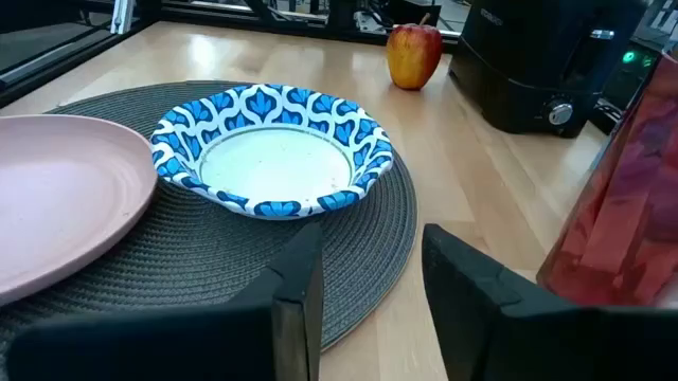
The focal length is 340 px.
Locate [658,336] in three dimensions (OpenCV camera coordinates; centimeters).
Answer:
(3.4, 1.5, 3.6)

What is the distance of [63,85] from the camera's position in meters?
0.375

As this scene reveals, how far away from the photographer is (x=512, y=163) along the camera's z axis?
352mm

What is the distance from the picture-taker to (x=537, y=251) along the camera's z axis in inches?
10.12

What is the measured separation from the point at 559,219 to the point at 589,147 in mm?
183

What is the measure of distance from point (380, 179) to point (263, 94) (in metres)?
0.143

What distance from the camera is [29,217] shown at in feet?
0.707

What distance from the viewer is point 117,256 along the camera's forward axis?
0.210 meters

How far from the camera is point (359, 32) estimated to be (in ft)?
2.088

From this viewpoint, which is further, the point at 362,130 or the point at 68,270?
the point at 362,130

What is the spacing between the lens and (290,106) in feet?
1.114

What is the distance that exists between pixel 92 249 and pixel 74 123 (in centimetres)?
15.7

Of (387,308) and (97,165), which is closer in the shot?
(387,308)

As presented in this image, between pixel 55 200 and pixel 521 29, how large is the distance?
0.498 metres

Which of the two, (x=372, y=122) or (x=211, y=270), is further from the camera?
(x=372, y=122)

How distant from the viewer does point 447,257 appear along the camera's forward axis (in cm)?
7.9

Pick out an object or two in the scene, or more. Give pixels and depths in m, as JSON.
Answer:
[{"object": "bowl", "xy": [270, 149], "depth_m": 0.304}]

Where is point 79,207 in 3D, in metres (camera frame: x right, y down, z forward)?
(-0.175, 0.013, 0.230)
